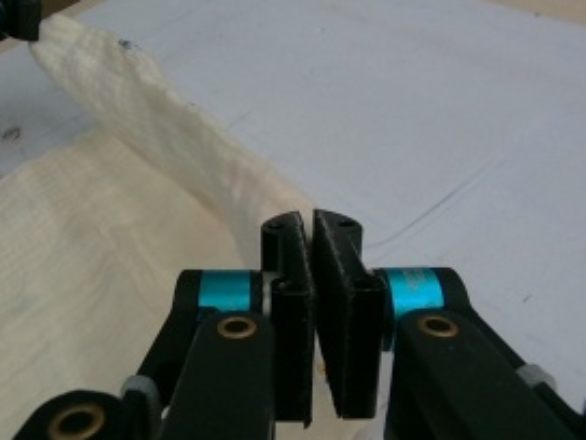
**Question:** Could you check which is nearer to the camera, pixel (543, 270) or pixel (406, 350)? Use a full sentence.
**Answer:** Of pixel (543, 270) and pixel (406, 350), the one in front from the camera's view is pixel (406, 350).

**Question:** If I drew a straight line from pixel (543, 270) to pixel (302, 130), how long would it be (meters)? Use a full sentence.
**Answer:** Measured in 3D, the distance from pixel (543, 270) to pixel (302, 130) is 0.156 m.

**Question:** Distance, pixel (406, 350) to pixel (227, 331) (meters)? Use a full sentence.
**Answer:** Measured in 3D, the distance from pixel (406, 350) to pixel (227, 331) is 0.026 m.

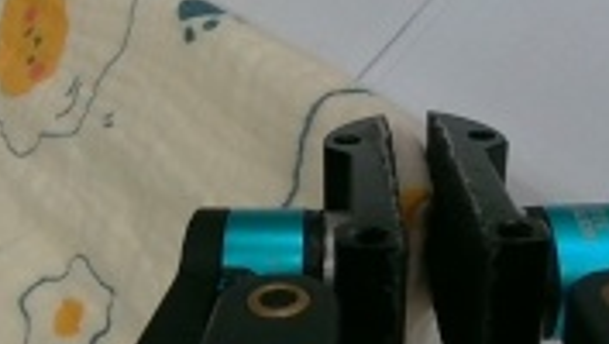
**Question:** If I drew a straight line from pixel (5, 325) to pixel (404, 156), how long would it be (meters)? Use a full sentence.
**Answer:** Measured in 3D, the distance from pixel (5, 325) to pixel (404, 156) is 0.123 m.

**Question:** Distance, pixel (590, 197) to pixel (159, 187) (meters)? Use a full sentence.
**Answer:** Measured in 3D, the distance from pixel (590, 197) to pixel (159, 187) is 0.092 m.

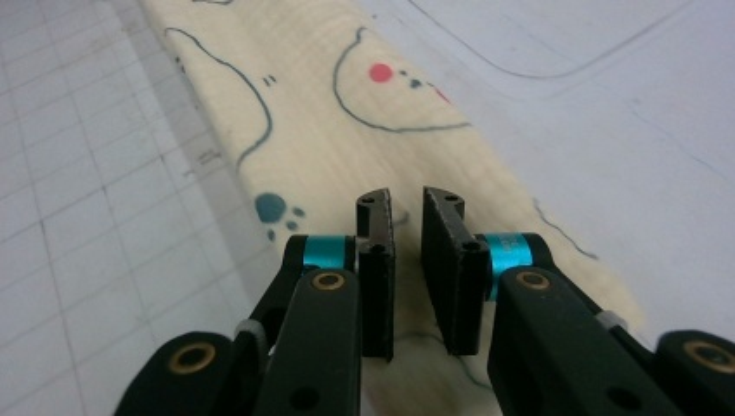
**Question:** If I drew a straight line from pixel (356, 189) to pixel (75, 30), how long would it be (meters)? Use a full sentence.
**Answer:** Measured in 3D, the distance from pixel (356, 189) to pixel (75, 30) is 0.185 m.

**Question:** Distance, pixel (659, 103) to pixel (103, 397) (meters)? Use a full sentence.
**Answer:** Measured in 3D, the distance from pixel (659, 103) to pixel (103, 397) is 0.207 m.

